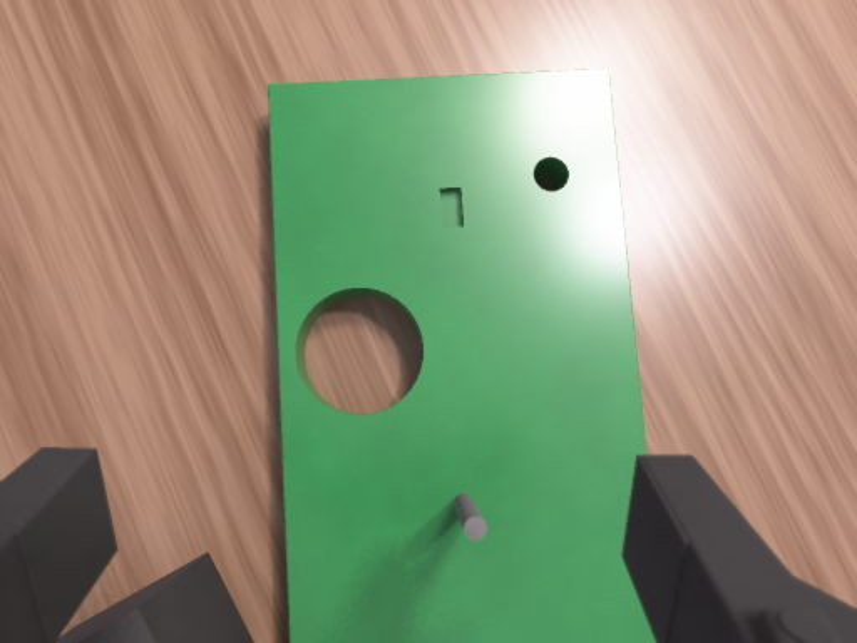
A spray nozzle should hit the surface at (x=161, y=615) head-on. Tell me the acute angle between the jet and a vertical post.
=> 90 deg
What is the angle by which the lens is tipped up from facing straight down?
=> 6 deg
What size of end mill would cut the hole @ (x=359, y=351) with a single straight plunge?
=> 4.3 centimeters
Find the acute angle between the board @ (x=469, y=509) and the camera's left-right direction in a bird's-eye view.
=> 86 deg
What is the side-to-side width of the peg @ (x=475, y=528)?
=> 0.6 centimeters
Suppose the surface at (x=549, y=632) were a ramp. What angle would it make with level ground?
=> 0 deg
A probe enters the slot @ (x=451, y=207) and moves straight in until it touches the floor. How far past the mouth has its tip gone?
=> 0.4 centimeters
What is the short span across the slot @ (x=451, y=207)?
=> 0.7 centimeters
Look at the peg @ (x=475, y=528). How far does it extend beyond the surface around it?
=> 3.8 centimeters
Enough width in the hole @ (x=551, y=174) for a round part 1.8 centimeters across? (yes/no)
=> No
